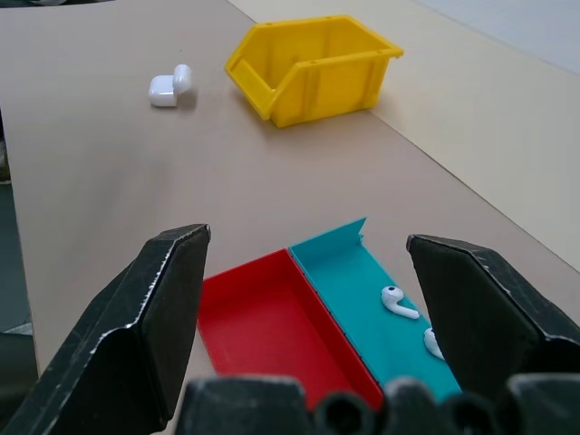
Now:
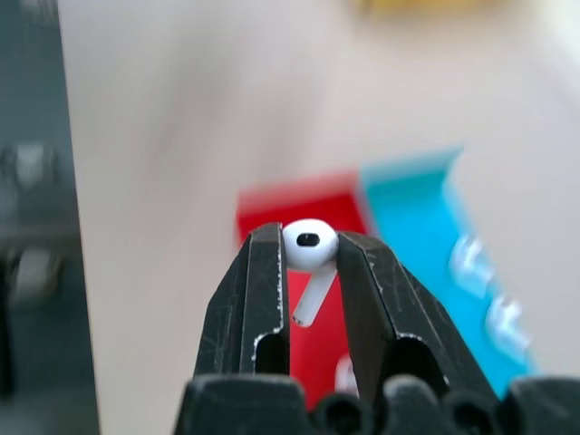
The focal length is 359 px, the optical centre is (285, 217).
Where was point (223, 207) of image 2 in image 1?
hidden
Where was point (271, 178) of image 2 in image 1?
[217, 256]
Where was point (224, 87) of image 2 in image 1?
[166, 193]
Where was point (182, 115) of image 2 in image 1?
[131, 219]
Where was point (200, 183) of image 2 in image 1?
hidden
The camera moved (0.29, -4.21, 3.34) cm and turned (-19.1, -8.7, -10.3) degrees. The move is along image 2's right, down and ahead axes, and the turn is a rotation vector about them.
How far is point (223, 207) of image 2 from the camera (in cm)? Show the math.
Match in image 1: hidden, so can't triangulate
Estimated depth: about 22.9 cm
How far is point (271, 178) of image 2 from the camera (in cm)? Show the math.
Match in image 1: (217, 256)
Lens distortion: small
Corrected for the turn = (217, 256) rotated by (19.1, 8.7, 10.3) degrees = (277, 127)
Shift in y = 127 - 178 = -51 px
Pixels from centre = 127 - 217 = -90 px
Depth = (focal length * move down - pixels from centre * move ahead) / shift = (359 * (-4.21) - (-90) * 3.34) / (-51) = (-1511.39 - (-300.6)) / (-51) = -1210.79 / (-51) = 23.7 cm
